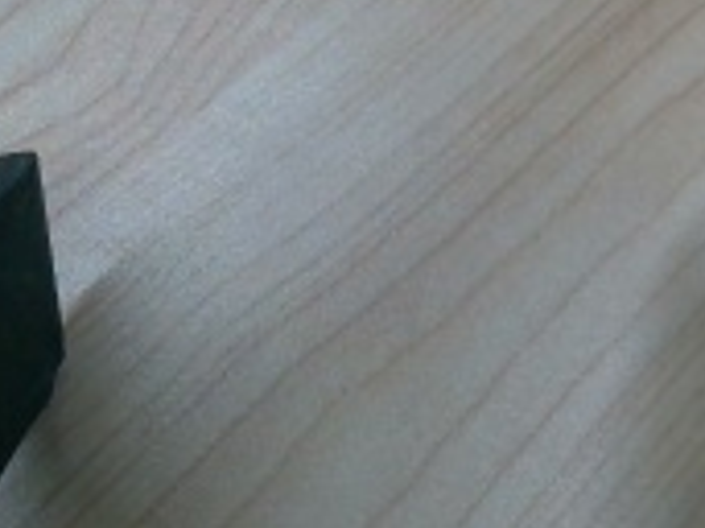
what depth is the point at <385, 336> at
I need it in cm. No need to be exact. The distance from the camera to the point at <385, 336> is 11 cm.
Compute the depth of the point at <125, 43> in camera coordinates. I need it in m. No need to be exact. The range from the camera to the point at <125, 43> is 0.12 m.
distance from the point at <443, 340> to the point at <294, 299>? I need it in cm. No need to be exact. The distance of the point at <443, 340> from the point at <294, 299> is about 2 cm.
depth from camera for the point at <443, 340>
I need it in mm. The distance between the lens and the point at <443, 340> is 106 mm.
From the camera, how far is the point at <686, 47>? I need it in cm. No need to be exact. Seen from the camera, the point at <686, 47> lies at a depth of 12 cm.
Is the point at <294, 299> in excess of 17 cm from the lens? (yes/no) No
